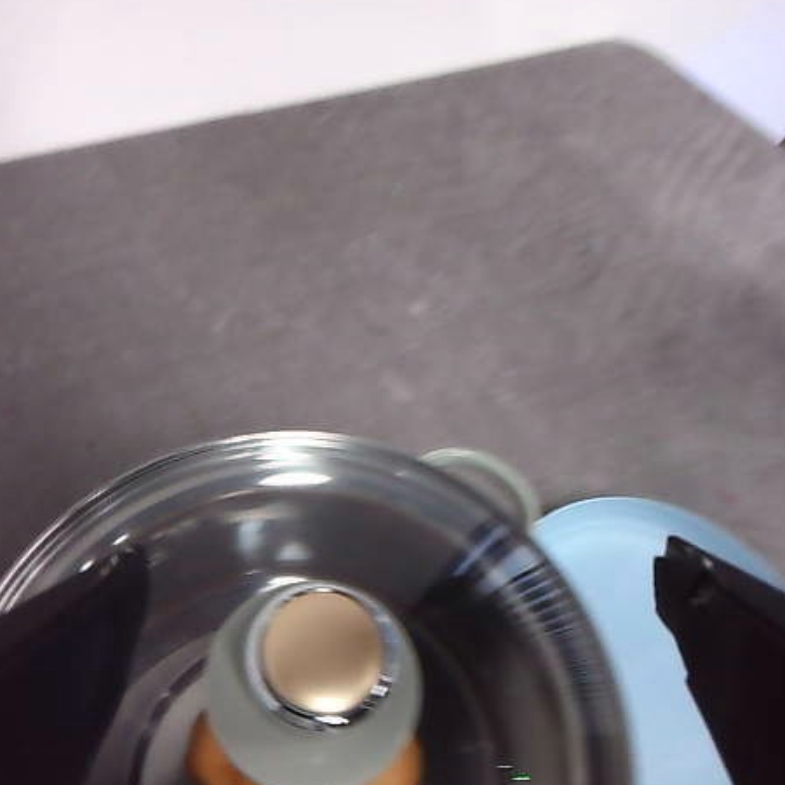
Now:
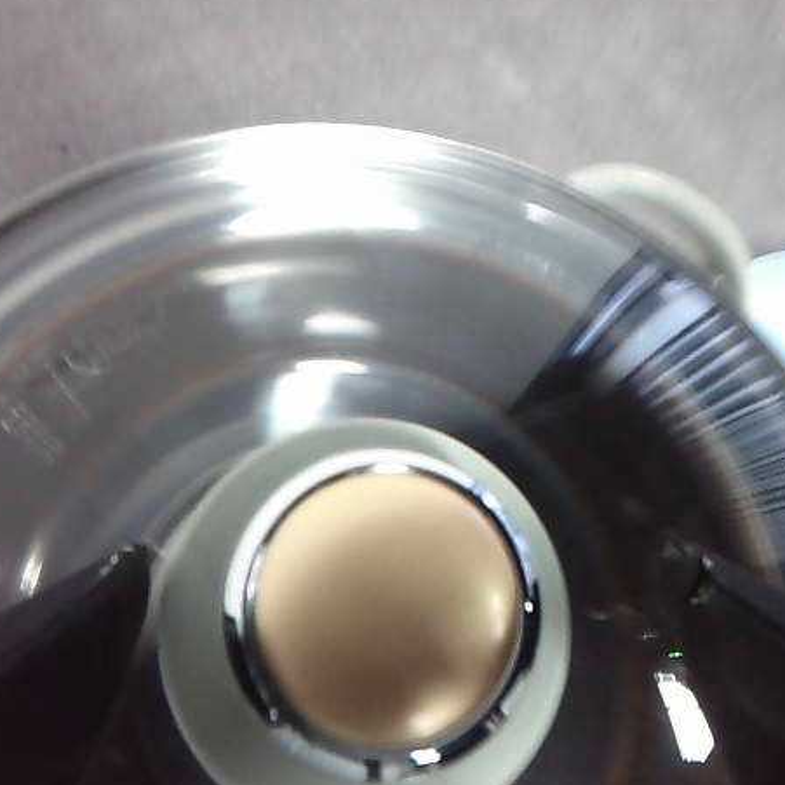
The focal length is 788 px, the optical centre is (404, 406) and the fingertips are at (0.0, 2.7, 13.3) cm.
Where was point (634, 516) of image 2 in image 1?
[487, 677]
